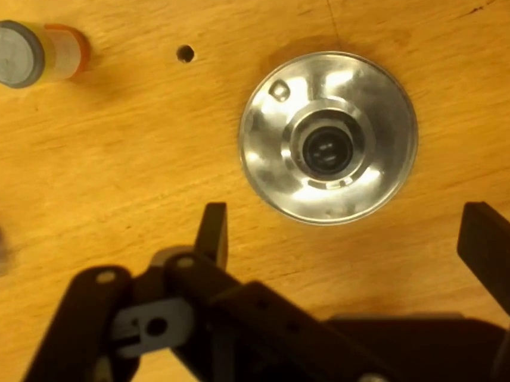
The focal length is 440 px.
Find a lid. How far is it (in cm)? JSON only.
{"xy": [327, 200], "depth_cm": 23.8}
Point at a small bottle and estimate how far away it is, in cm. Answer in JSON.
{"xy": [9, 53], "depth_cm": 18.8}
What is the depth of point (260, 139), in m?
0.23
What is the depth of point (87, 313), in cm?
9.2
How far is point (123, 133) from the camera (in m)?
0.25
